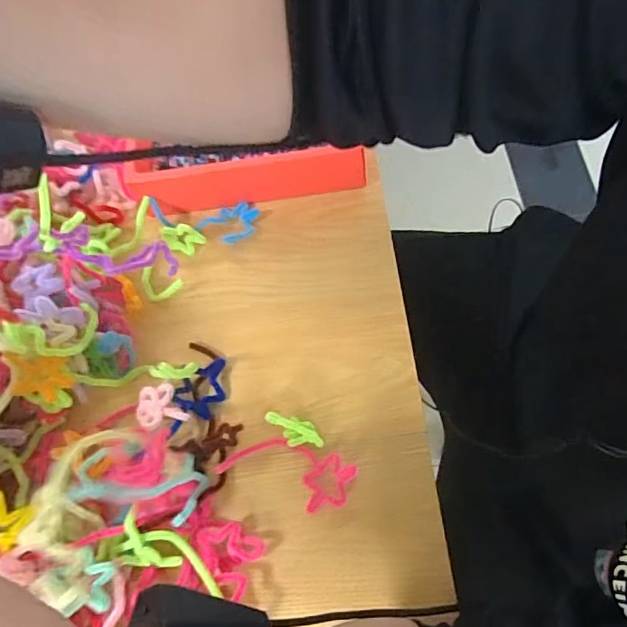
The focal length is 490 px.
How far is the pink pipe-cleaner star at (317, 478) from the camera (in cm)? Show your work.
Edges: (234, 452), (346, 501)
True size ≈ 10.1 cm
Size in pixels = √((346 − 234)² + (501 − 452)²) = 122 px
Distance = focal length × true size / size in pixels = 490 × 10.1 / 122 = 40.6 cm
